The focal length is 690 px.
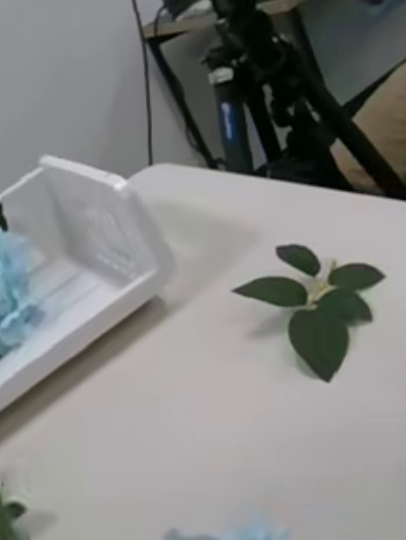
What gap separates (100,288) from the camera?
75.3 cm

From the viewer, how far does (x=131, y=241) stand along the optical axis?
27.00 inches

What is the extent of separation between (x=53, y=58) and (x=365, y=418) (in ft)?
5.799

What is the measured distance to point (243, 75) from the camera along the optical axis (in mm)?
1116

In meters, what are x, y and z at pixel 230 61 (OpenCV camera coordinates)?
(0.044, -0.323, 1.116)

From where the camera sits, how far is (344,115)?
48.72 inches

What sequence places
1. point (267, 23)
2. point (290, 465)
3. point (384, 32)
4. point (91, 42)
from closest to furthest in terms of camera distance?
point (290, 465) < point (267, 23) < point (91, 42) < point (384, 32)

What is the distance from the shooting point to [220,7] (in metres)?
1.008

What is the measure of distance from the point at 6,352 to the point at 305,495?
423mm

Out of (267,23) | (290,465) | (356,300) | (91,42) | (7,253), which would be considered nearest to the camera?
(290,465)

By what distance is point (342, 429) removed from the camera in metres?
0.428

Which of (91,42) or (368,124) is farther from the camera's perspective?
(91,42)

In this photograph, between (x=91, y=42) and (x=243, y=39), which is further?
(x=91, y=42)

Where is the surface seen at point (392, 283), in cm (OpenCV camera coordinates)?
(14.8, 1.1, 53.4)

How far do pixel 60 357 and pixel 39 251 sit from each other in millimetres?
264

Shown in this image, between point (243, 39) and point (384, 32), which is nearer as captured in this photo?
point (243, 39)

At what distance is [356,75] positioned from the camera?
268.9 cm

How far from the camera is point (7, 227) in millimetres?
824

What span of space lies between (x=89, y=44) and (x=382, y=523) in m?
1.893

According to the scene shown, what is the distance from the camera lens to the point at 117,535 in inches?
17.24

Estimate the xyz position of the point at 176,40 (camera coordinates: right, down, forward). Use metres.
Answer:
(-0.080, -0.706, 2.225)

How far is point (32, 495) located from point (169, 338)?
7.17 inches

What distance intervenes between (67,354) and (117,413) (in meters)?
0.098
